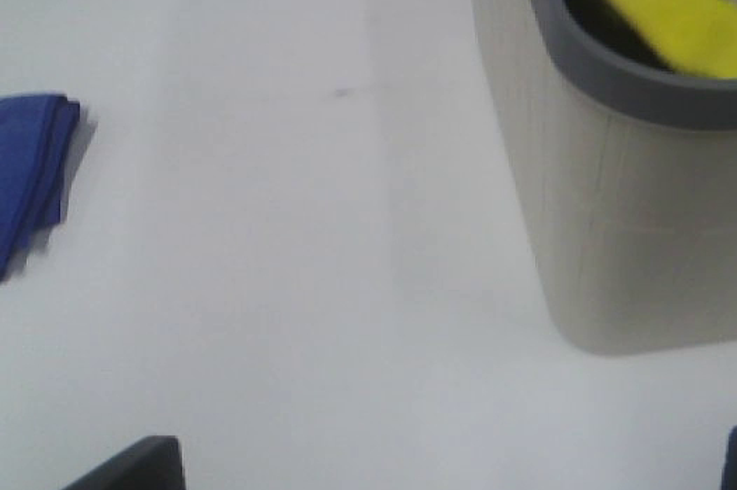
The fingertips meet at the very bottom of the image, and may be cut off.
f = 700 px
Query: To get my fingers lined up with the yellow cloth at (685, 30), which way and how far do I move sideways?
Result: Right by 4.5in.
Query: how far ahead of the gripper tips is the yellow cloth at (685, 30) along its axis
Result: Around 9.8in.
